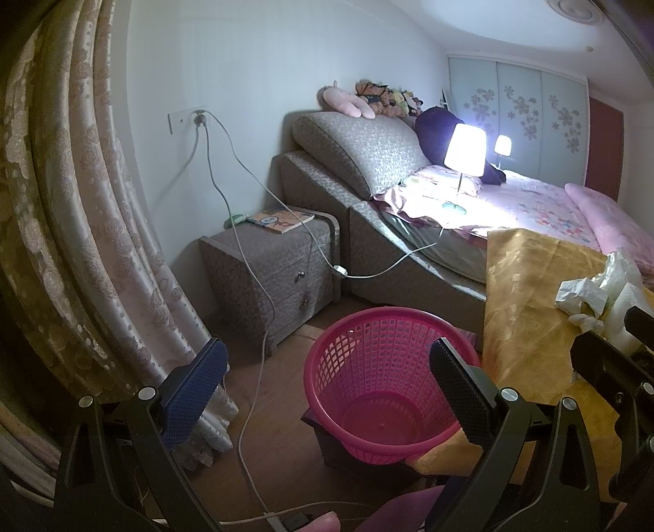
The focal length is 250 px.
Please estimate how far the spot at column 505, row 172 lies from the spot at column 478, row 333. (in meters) 1.840m
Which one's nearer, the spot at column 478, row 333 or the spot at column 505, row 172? the spot at column 478, row 333
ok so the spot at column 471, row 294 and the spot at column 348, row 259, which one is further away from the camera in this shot the spot at column 348, row 259
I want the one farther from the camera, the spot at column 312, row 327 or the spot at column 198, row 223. the spot at column 312, row 327
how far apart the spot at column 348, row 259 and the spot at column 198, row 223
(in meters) 0.659m
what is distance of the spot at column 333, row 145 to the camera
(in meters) 0.992m
